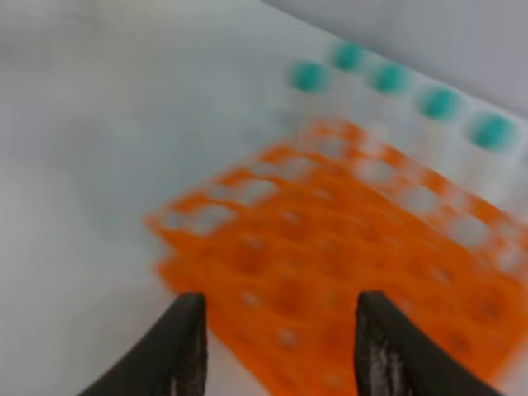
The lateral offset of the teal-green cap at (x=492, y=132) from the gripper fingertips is 13.8 cm to the right.
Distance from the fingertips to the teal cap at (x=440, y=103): 25.3 cm.
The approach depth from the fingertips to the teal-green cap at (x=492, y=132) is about 18.9 cm.
